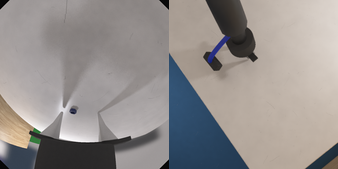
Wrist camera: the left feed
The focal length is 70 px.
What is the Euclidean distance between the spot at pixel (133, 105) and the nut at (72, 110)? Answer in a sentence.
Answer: The distance of the spot at pixel (133, 105) from the nut at (72, 110) is about 9.5 cm.
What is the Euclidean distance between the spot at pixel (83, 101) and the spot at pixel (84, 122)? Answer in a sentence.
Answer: The distance of the spot at pixel (83, 101) from the spot at pixel (84, 122) is about 7.4 cm.
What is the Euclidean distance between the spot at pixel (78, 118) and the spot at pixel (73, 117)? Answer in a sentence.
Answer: The distance of the spot at pixel (78, 118) from the spot at pixel (73, 117) is about 0.8 cm.
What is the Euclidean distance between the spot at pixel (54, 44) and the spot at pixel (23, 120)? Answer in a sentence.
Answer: The distance of the spot at pixel (54, 44) from the spot at pixel (23, 120) is about 71.1 cm.
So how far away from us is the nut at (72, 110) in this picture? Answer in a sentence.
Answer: Along the camera's viewing axis, the nut at (72, 110) is 9.9 cm out.
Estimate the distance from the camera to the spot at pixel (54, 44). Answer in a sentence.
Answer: Measured from the camera, the spot at pixel (54, 44) is 4.8 cm away.
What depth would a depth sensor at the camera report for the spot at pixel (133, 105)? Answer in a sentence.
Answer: From where the picture was taken, the spot at pixel (133, 105) is about 8.8 cm away.
